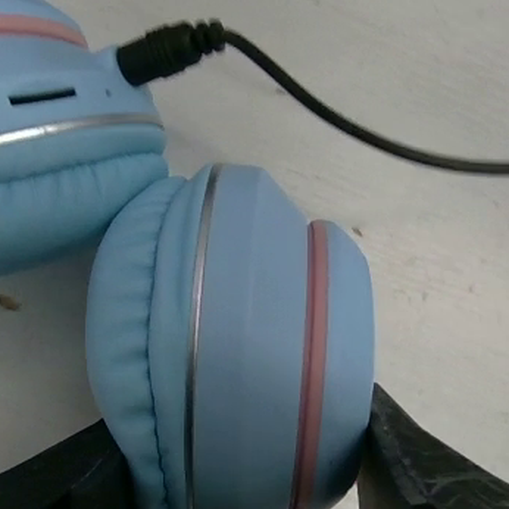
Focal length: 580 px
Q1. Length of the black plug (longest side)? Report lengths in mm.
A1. That's around 21 millimeters.

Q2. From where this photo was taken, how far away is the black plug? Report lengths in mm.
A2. 107 millimeters, roughly.

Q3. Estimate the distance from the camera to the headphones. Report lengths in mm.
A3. I'd say 100 millimeters.

